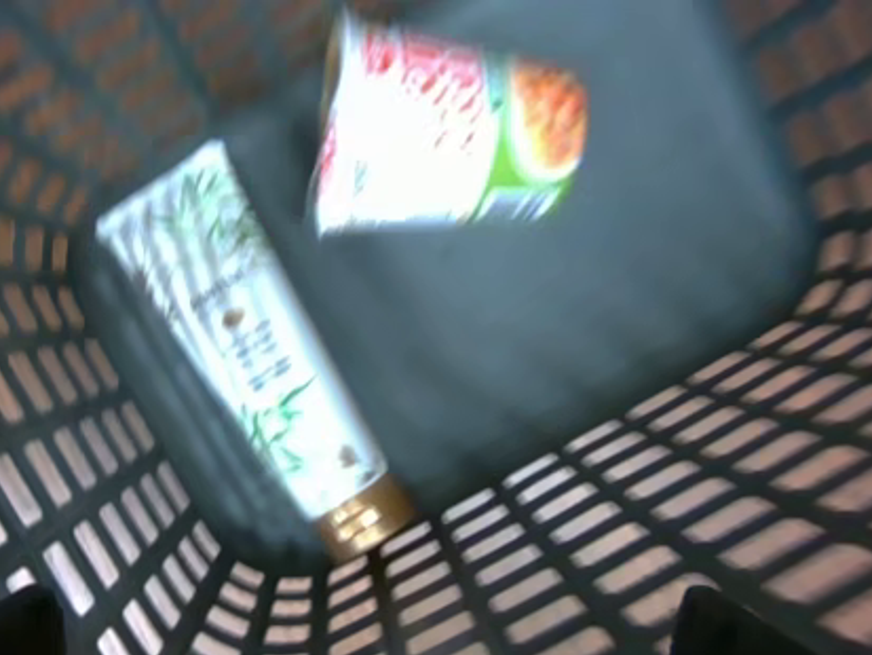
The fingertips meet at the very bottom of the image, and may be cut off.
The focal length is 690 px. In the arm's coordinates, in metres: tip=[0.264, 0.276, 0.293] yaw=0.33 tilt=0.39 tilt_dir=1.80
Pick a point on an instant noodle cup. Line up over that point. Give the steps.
Instant noodle cup: at (455, 119)
Where the gripper would land: (335, 419)
Error right in the image ≈ 0.048 m
Error up in the image ≈ 0.130 m
Image right, in the arm's axes = (cos(yaw), sin(yaw)) = (cos(0.33), sin(0.33)) = (0.946, 0.324)
Image up, in the arm's axes = (-sin(yaw), cos(yaw)) = (-0.324, 0.946)
Move = error right * image right + error up * image up = 0.048 * (0.946, 0.324) + 0.130 * (-0.324, 0.946) = (0.003, 0.139) m
New position = tip + move = (0.264, 0.276) + (0.003, 0.139) = (0.267, 0.415) m
Distance to move = sqrt(0.003^2 + 0.139^2) = 0.139 m
Lined up before moving (within 0.02 m)? 0.139 >= 0.02, so no
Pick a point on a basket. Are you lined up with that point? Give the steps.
Basket: at (695, 394)
Where the gripper would land: (335, 419)
Error right in the image ≈ 0.176 m
Error up in the image ≈ 0.015 m
Image right, in the arm's axes = (cos(yaw), sin(yaw)) = (cos(0.33), sin(0.33)) = (0.946, 0.324)
Image up, in the arm's axes = (-sin(yaw), cos(yaw)) = (-0.324, 0.946)
Move = error right * image right + error up * image up = 0.176 * (0.946, 0.324) + 0.015 * (-0.324, 0.946) = (0.162, 0.071) m
New position = tip + move = (0.264, 0.276) + (0.162, 0.071) = (0.426, 0.347) m
Distance to move = sqrt(0.162^2 + 0.071^2) = 0.177 m
Lined up (within 0.02 m)? 0.177 >= 0.02, so no
